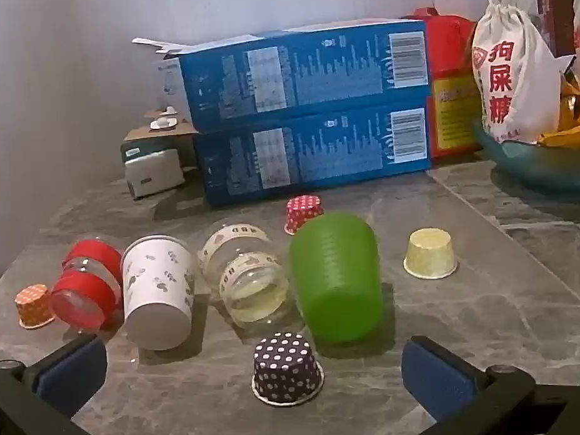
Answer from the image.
From one end to the other, the green plastic cup located at (336, 277) is roughly 0.102 m.
Between the white printed paper cup located at (159, 292) and the teal bowl, the one closer to the camera is the white printed paper cup.
Measured across, the green plastic cup located at (336, 277) comes to 0.064 m.
Between the green plastic cup located at (336, 277) and the white pouch, the greater distance from the camera belongs to the white pouch.
The physical width of the white printed paper cup located at (159, 292) comes out to 0.057 m.
